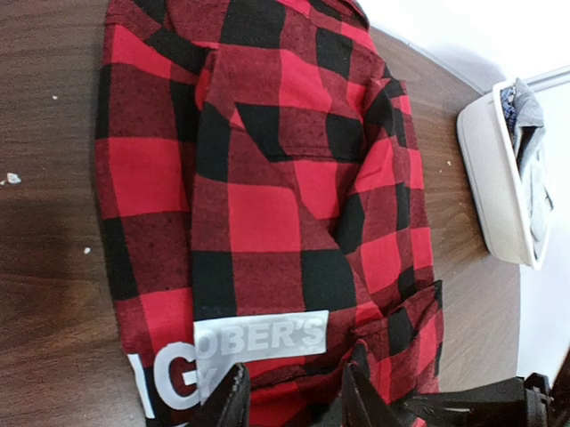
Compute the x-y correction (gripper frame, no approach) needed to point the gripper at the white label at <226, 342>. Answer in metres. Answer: 0.035 metres left and 0.028 metres down
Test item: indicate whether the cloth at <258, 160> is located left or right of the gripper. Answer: left
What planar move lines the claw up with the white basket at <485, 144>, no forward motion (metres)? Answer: 0.239 metres right and 0.047 metres up
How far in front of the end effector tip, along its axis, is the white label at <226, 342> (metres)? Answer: 0.042 metres
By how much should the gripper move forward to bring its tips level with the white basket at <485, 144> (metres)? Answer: 0.267 metres
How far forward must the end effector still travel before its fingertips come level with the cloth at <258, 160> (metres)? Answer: 0.098 metres
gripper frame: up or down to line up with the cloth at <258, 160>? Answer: up
